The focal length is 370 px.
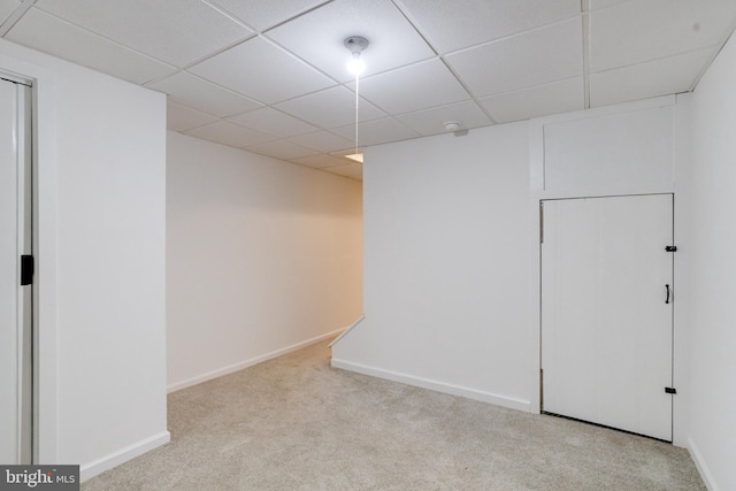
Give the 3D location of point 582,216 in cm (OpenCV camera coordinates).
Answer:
(164, -22, 281)

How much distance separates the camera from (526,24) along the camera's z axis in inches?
67.4

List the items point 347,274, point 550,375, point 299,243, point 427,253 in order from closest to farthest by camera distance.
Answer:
point 550,375 < point 427,253 < point 299,243 < point 347,274

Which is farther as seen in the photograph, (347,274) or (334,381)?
(347,274)

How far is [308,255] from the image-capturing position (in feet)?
16.0

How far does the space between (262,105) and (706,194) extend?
2.92 meters

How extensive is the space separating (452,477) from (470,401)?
1.16 m

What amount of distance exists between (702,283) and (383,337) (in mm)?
2560

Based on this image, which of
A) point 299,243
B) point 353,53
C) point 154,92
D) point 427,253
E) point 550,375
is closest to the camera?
point 353,53

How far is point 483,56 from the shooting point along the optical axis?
2.01 metres

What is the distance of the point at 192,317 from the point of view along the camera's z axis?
358 cm

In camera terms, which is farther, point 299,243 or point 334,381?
point 299,243

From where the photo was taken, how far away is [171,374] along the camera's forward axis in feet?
11.1

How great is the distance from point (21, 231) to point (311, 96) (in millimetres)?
1831

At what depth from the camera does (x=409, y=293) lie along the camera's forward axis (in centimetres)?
366

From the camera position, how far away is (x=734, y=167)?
1.77 m

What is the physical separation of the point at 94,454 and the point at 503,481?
2.38 m

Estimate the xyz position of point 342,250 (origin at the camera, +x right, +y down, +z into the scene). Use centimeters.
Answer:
(-39, 7, 546)

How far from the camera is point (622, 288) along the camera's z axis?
2.67m

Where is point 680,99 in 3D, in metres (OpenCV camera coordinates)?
(2.11, -0.99, 2.47)

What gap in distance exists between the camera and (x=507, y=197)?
3.14 m

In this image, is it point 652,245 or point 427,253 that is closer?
point 652,245

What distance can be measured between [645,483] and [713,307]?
106 cm
